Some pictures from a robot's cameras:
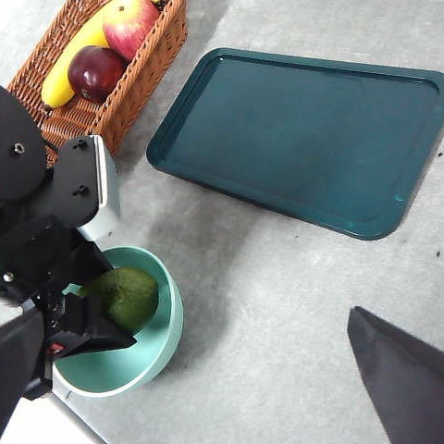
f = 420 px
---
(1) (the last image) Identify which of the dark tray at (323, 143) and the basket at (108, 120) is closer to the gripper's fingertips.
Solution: the dark tray
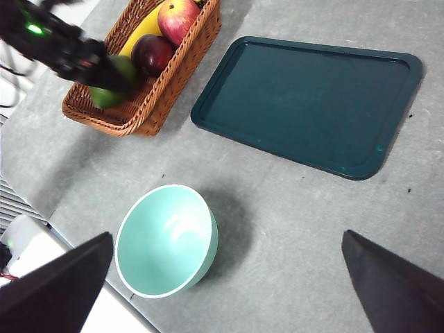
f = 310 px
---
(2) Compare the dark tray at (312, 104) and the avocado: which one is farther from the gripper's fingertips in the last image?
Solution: the avocado
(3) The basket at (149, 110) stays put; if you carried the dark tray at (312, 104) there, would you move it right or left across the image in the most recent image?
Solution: left
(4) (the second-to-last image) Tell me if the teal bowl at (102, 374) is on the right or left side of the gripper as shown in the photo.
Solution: left
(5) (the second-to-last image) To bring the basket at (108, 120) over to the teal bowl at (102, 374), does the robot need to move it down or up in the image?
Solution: down
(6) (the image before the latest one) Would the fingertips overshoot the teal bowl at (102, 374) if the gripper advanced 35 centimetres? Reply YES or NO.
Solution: YES
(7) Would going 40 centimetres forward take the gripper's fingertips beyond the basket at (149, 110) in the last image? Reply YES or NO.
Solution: YES
